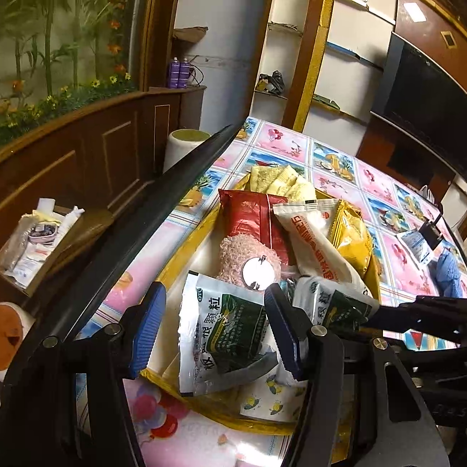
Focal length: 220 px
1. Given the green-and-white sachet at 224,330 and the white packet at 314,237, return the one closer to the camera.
Should be the green-and-white sachet.
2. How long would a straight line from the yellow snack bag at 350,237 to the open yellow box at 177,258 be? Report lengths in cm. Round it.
Around 16 cm, point to point.
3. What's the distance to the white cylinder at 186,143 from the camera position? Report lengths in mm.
It's 1117 mm away.
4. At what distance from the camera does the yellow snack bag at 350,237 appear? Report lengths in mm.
The yellow snack bag at 350,237 sits about 188 mm away.
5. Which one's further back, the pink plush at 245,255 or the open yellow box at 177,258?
Farther: the open yellow box
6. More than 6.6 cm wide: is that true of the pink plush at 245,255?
no
